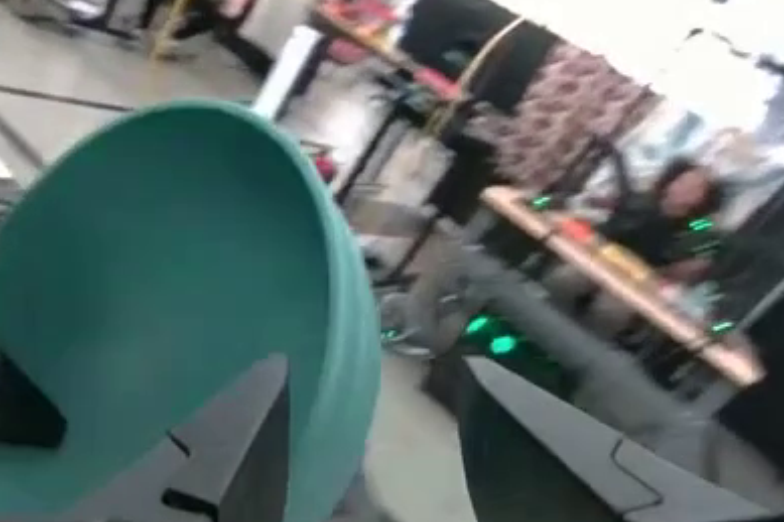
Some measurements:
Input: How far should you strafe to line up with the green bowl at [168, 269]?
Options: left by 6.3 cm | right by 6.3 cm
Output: left by 6.3 cm
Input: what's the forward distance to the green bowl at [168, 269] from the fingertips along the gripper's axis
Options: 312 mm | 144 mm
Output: 144 mm
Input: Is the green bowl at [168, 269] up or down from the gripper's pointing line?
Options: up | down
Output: down
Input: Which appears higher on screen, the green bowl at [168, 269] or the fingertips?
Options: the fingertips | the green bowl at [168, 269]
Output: the green bowl at [168, 269]
